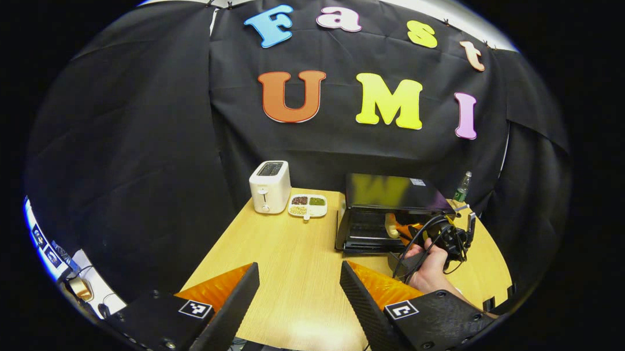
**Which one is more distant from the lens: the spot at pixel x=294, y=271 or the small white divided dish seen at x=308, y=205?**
The small white divided dish seen at x=308, y=205.

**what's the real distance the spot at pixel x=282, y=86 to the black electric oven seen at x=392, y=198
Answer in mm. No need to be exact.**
Approx. 685 mm.

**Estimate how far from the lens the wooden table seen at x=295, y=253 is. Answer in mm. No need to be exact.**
Approx. 485 mm.

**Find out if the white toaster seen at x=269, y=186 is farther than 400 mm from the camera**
Yes.

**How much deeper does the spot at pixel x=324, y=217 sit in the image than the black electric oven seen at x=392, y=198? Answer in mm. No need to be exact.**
Approx. 194 mm.

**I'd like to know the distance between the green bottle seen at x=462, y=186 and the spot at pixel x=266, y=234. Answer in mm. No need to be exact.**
Approx. 822 mm.

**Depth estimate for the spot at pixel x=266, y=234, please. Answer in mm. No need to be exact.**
Approx. 553 mm.

